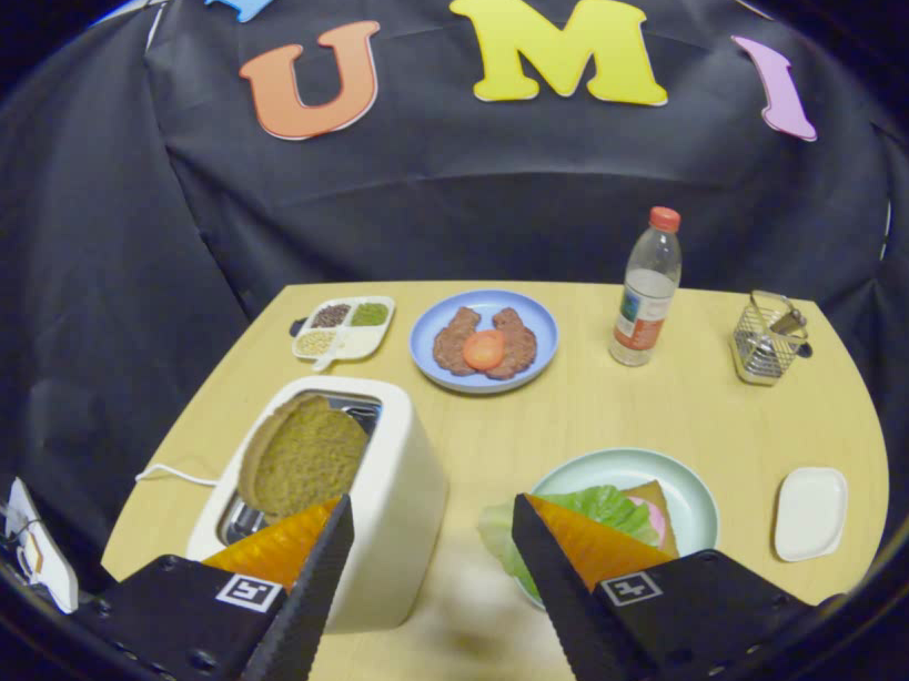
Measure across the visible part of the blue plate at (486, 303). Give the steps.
Actual size ≈ 20.9 cm
Opposite edges: (411, 341), (557, 341)
Apparent size = 557 − 411 = 146 px
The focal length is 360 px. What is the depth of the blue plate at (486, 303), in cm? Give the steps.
Depth = focal length × actual size / apparent size = 360 × 20.9 / 146 = 51.5 cm
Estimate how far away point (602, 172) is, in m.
0.546
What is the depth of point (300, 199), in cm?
68.3
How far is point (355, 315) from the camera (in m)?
0.591
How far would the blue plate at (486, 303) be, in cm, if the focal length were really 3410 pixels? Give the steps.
Depth = focal length × actual size / apparent size = 3410 × 20.9 / 146 = 488.1 cm
